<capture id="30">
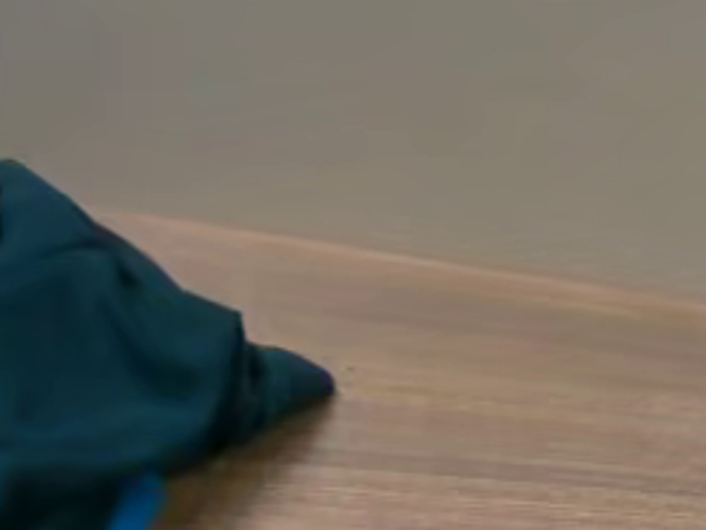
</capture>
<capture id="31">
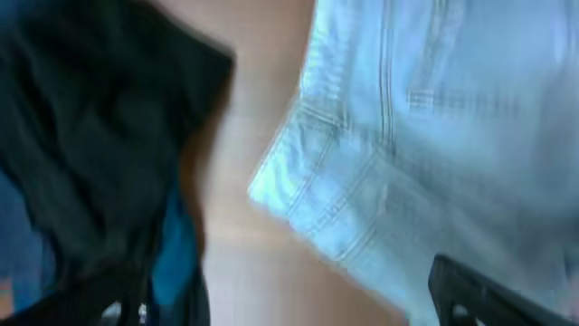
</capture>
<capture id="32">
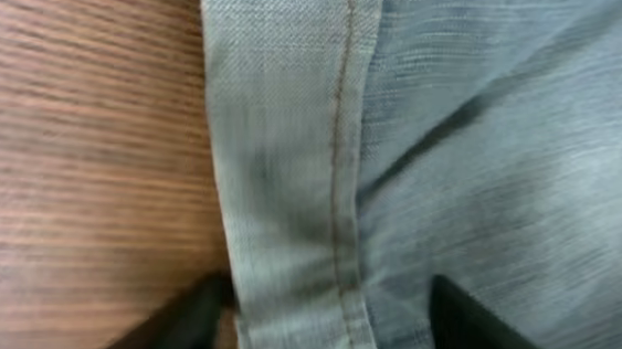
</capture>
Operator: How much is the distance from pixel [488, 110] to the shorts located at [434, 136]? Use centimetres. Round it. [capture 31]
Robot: 5 cm.
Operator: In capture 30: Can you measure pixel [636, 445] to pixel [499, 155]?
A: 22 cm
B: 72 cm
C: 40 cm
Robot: A
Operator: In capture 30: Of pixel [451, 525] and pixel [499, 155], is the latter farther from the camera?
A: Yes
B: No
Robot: A
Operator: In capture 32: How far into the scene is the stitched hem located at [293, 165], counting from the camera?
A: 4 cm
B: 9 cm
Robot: B
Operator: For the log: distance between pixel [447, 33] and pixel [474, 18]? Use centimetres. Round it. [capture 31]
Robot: 3 cm.
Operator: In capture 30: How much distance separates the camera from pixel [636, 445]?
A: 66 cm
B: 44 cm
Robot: B
